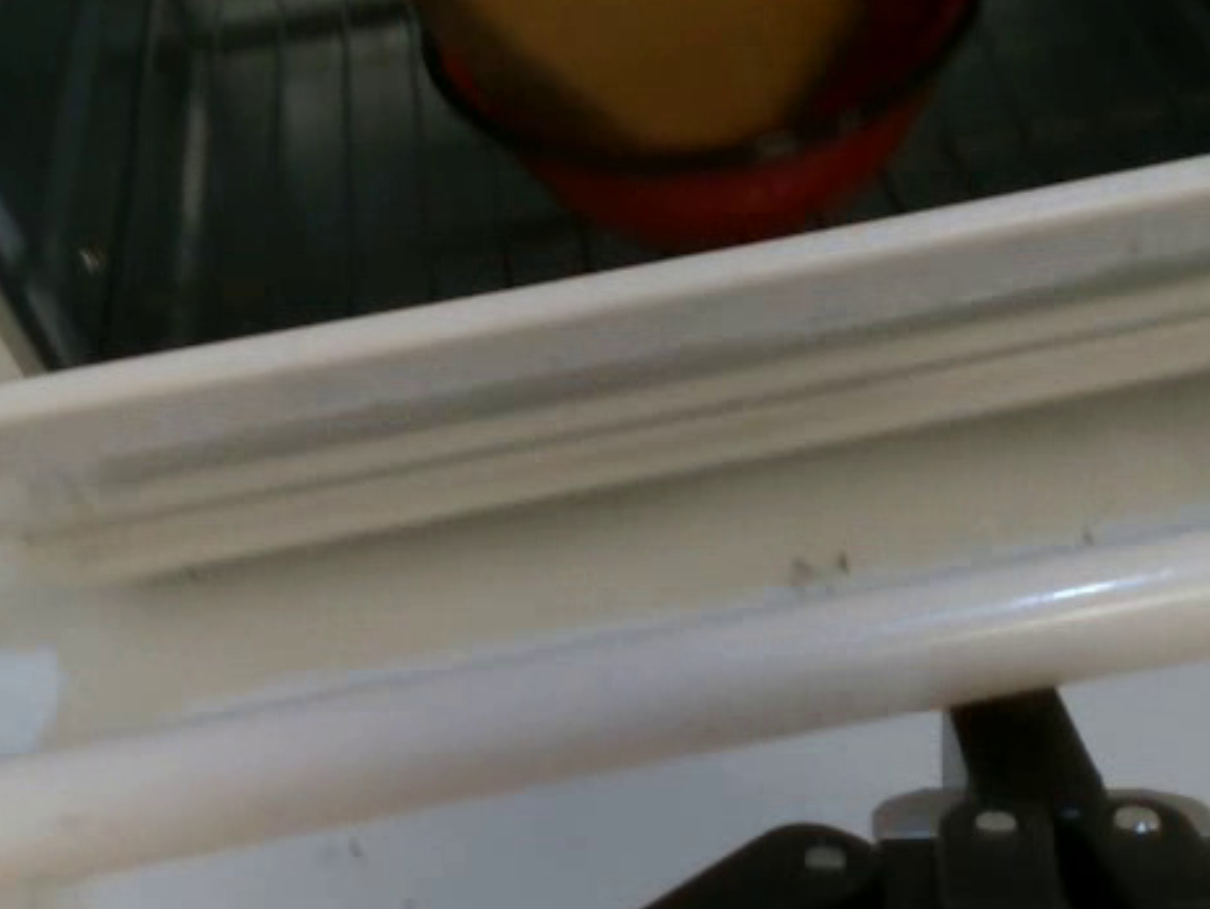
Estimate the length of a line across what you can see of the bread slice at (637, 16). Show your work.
Real span ~ 13.0 cm
Edge pixels: (424, 16), (860, 16)
Apparent span = 860 - 424 = 436 px
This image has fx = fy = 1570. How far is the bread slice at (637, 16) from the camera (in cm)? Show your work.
Depth = focal length * real span / apparent span = 1570 * 13.0 / 436 = 46.8 cm
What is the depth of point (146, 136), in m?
0.532
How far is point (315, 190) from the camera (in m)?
0.530
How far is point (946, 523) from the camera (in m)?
0.451
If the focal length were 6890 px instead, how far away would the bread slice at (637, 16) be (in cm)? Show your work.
Depth = focal length * real span / apparent span = 6890 * 13.0 / 436 = 205.4 cm
